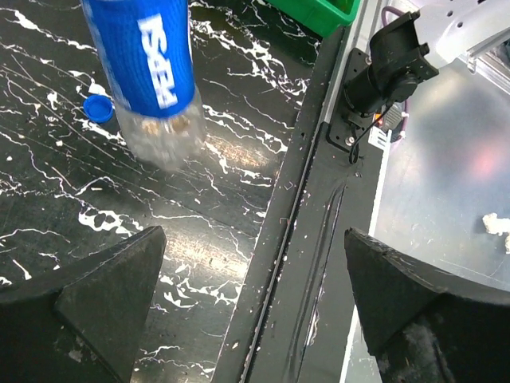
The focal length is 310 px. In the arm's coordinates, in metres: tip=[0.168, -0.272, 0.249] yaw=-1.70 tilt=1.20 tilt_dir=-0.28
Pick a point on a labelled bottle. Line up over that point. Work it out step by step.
Labelled bottle: pixel (140, 36)
Spot straight below the gripper: (182, 267)
Gap right in the image ≈ -0.061 m
Gap up in the image ≈ 0.092 m
Image right, in the arm's axes = (cos(yaw), sin(yaw)) = (cos(-1.70), sin(-1.70)) = (-0.129, -0.992)
Image up, in the arm's axes = (-sin(yaw), cos(yaw)) = (0.992, -0.129)
Move = gap right * image right + gap up * image up = -0.061 * (-0.129, -0.992) + 0.092 * (0.992, -0.129) = (0.099, 0.049) m
Target = tip + move = (0.168, -0.272) + (0.099, 0.049) = (0.267, -0.223) m
Length of the move = sqrt(0.099^2 + 0.049^2) = 0.110 m
Already lined up (within 0.02 m)? 0.110 >= 0.02, so no
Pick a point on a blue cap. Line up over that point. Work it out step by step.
Blue cap: pixel (98, 107)
Spot straight below the gripper: (182, 267)
Gap right in the image ≈ -0.114 m
Gap up in the image ≈ 0.181 m
Image right, in the arm's axes = (cos(yaw), sin(yaw)) = (cos(-1.70), sin(-1.70)) = (-0.129, -0.992)
Image up, in the arm's axes = (-sin(yaw), cos(yaw)) = (0.992, -0.129)
Move = gap right * image right + gap up * image up = -0.114 * (-0.129, -0.992) + 0.181 * (0.992, -0.129) = (0.194, 0.090) m
Target = tip + move = (0.168, -0.272) + (0.194, 0.090) = (0.362, -0.182) m
Length of the move = sqrt(0.194^2 + 0.090^2) = 0.214 m
Already lined up (within 0.02 m)? 0.214 >= 0.02, so no
